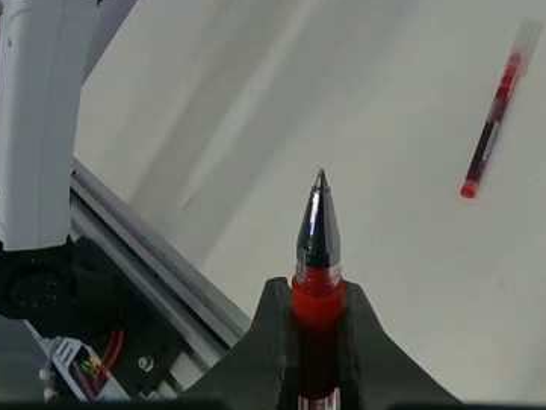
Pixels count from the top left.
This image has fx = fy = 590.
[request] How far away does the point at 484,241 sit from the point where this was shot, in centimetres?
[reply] Estimated at 39.4 cm.
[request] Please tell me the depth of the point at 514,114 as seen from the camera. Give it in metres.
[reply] About 0.411 m from the camera.
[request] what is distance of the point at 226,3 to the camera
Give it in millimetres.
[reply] 649 mm, roughly.
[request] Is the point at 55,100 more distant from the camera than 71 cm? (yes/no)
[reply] No
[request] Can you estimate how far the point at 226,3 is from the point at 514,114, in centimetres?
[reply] roughly 35.9 cm
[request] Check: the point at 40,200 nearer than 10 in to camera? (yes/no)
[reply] No
